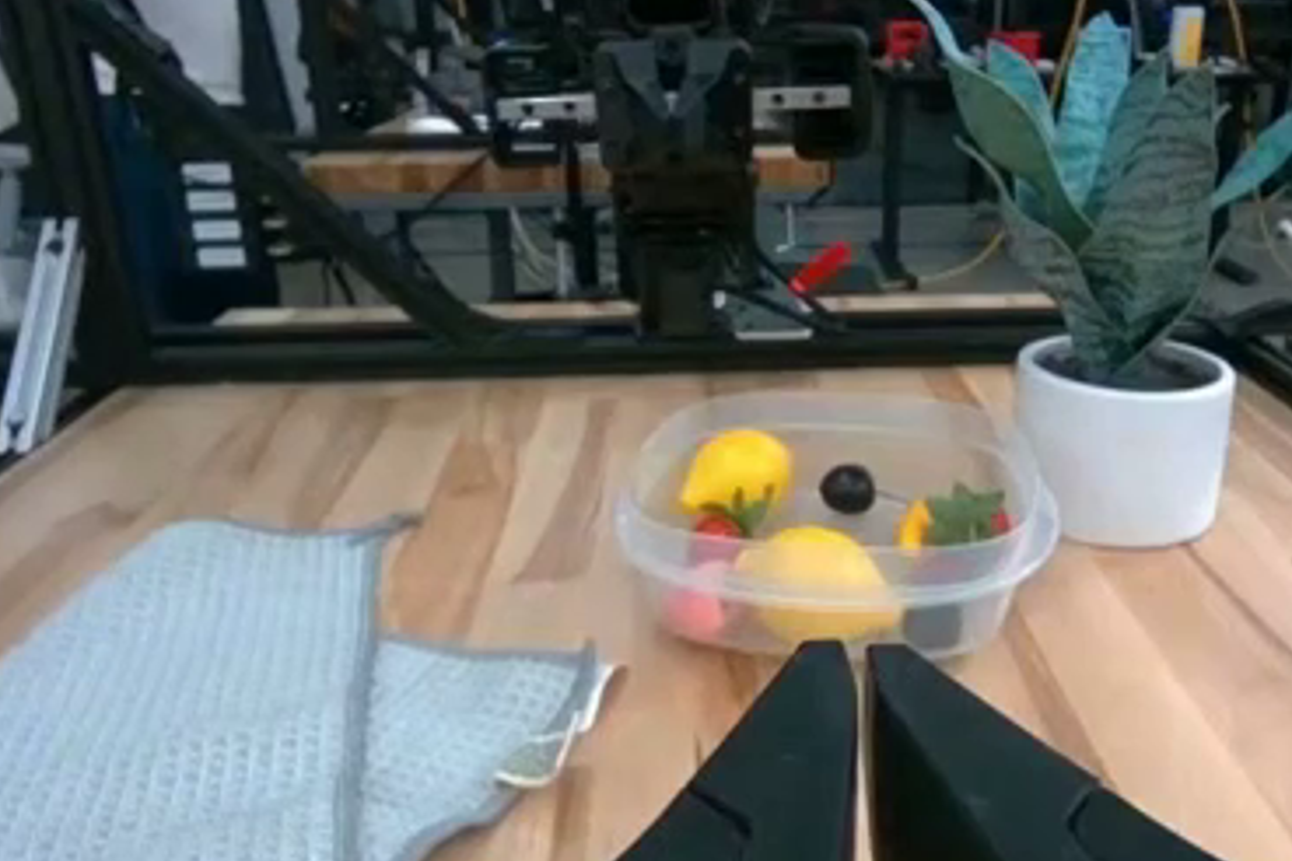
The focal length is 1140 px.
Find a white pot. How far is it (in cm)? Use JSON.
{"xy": [1125, 446], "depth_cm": 48.9}
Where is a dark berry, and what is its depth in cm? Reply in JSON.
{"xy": [845, 488], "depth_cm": 51.6}
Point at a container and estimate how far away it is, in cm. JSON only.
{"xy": [761, 593], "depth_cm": 39.4}
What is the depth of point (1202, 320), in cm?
75.6
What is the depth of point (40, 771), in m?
0.350
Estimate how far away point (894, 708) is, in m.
0.091
